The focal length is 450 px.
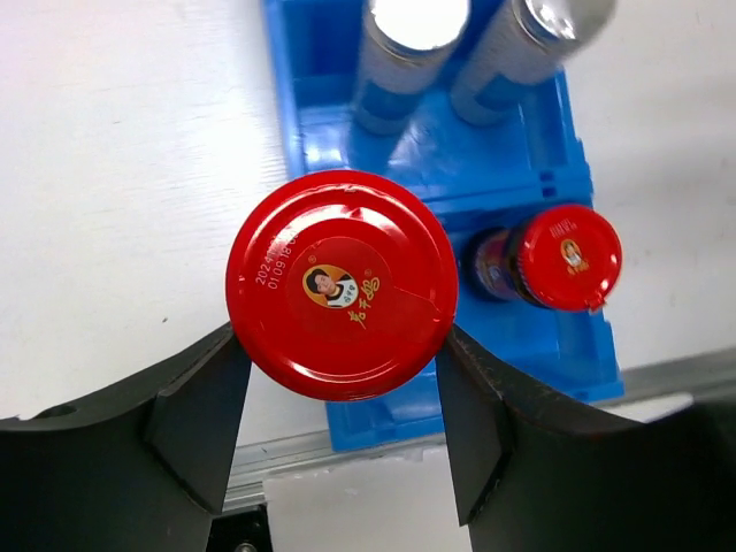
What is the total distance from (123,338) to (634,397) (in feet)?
1.54

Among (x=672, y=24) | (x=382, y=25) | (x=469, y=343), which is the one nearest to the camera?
(x=469, y=343)

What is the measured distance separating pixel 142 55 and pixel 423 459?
43.2 centimetres

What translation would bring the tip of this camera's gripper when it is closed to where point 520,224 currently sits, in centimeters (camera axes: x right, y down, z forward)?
(11.2, -5.4, 14.9)

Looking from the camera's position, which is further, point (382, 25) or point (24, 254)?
point (24, 254)

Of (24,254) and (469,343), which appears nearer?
(469,343)

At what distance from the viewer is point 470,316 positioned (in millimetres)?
409

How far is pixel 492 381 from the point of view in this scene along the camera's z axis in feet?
0.30

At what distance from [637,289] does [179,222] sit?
1.400ft

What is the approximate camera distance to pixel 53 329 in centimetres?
37.8

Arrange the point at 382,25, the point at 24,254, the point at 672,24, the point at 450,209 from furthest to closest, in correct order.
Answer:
1. the point at 672,24
2. the point at 24,254
3. the point at 450,209
4. the point at 382,25

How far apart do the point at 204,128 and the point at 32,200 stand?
0.16 meters

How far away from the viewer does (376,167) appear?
0.40 meters

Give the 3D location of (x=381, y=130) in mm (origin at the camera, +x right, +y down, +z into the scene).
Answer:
(19, -128, 386)

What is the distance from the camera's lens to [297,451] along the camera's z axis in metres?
0.40

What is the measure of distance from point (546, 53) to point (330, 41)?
0.16 metres

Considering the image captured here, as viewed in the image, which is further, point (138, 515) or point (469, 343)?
point (469, 343)

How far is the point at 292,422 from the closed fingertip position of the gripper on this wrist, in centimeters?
27.5

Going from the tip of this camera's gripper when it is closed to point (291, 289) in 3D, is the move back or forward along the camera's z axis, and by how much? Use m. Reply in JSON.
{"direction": "back", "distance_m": 0.027}

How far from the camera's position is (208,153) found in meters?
0.39

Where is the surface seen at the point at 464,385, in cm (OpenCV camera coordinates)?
(2.3, 2.3, 9.9)

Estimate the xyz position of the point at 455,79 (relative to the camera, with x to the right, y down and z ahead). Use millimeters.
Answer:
(86, -177, 398)

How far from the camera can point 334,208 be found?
124mm

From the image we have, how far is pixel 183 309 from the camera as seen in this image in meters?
0.39

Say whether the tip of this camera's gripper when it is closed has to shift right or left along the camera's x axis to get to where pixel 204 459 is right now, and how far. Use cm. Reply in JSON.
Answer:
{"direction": "left", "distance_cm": 3.0}

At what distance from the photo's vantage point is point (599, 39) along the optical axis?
0.43m

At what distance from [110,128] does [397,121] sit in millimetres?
244
